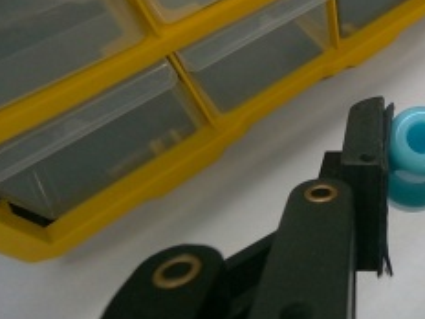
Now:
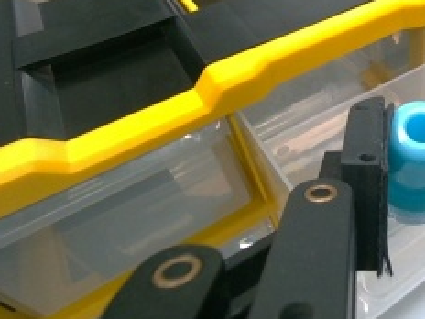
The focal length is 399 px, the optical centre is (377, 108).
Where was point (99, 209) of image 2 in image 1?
out of view
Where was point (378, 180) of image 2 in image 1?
on the gripper
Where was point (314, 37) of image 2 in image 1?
out of view
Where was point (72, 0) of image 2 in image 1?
out of view
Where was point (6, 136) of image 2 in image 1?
out of view
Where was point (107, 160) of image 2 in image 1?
out of view
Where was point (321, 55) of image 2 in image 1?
out of view
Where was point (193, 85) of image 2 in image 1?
out of view
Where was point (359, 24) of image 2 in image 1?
out of view
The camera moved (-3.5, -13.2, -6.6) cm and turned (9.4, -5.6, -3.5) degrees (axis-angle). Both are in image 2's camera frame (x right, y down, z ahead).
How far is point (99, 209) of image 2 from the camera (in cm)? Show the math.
Same point in image 1: out of view, so can't triangulate
Depth by eye ≈ 17.7 cm
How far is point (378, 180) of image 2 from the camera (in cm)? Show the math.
Same point in image 1: it moves with the camera, so can't triangulate
Depth by eye ≈ 7.7 cm
